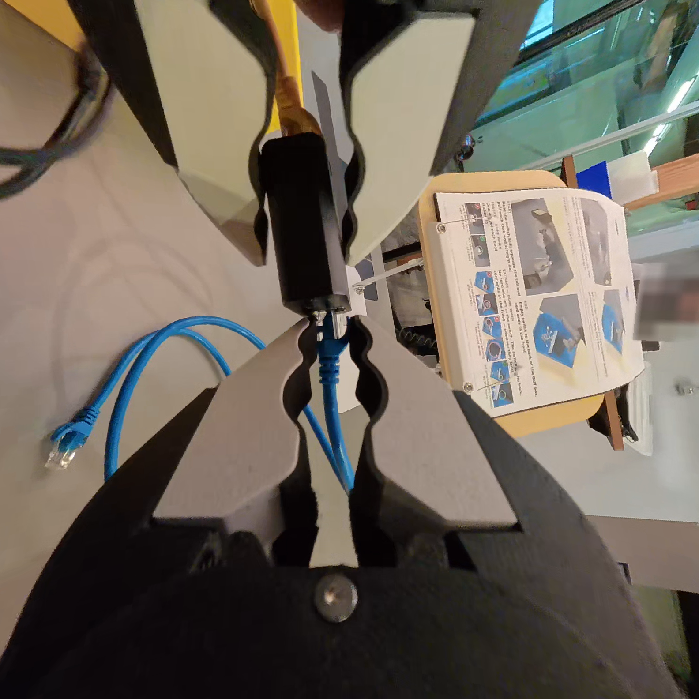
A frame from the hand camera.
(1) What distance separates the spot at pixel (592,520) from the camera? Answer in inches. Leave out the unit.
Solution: 184.8
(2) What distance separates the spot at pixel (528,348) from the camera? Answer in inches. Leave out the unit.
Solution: 18.5
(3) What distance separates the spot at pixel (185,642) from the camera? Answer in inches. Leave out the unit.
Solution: 1.7
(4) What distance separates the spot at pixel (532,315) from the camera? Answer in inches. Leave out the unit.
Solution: 18.7
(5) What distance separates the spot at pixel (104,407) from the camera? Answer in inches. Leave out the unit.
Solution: 9.2
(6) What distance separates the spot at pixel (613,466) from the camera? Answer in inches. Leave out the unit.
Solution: 158.9
